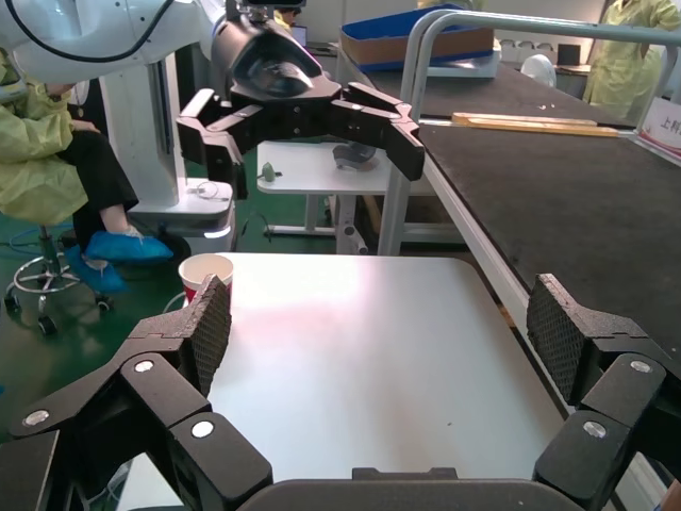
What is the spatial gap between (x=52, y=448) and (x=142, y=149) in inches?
86.34

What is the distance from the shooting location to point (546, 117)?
1253 mm

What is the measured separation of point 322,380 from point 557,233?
0.416 m

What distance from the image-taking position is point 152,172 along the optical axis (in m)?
2.112

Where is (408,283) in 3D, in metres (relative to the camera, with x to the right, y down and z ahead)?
(0.133, 0.056, 0.914)

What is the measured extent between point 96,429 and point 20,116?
73.10 inches

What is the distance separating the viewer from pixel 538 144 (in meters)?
1.068

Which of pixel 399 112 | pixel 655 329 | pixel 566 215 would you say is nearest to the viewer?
pixel 399 112

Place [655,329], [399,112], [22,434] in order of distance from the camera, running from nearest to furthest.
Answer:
[22,434]
[399,112]
[655,329]

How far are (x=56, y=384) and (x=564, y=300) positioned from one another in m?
1.920

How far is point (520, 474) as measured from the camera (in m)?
0.562

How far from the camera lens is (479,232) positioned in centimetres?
70.3

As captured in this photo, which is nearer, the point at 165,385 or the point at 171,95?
the point at 165,385

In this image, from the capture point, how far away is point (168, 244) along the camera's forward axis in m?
2.251

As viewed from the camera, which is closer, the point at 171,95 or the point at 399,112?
the point at 399,112

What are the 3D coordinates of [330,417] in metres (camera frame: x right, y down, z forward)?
(-0.014, 0.221, 0.628)

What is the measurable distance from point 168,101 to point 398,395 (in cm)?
188.9

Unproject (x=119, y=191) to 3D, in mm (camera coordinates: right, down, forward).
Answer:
(-797, -232, 1682)

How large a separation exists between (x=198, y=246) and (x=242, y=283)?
4.900 feet

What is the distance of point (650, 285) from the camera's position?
0.588 metres

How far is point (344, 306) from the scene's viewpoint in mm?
850

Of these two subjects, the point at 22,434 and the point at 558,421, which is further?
the point at 558,421

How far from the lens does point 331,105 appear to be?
1.078ft
